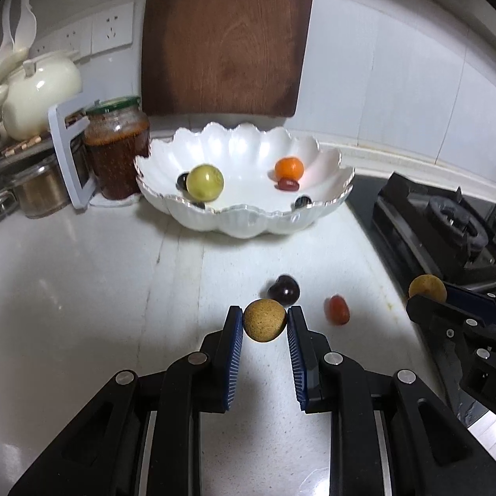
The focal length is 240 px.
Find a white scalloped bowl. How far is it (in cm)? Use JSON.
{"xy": [235, 149], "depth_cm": 39.7}
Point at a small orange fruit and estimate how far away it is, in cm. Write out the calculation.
Position in the image: (290, 167)
Edge pixels: (274, 168), (303, 169)
Apparent size = sqrt((303 - 274)^2 + (169 - 168)^2) = 29 px
Actual size ≈ 4.4 cm
Depth = focal length * actual size / apparent size = 240 * 4.4 / 29 = 36.4 cm
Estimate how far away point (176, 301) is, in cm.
20.7
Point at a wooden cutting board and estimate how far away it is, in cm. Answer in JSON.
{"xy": [224, 47], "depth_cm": 27.7}
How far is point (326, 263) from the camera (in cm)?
25.9
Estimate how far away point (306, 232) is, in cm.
29.5
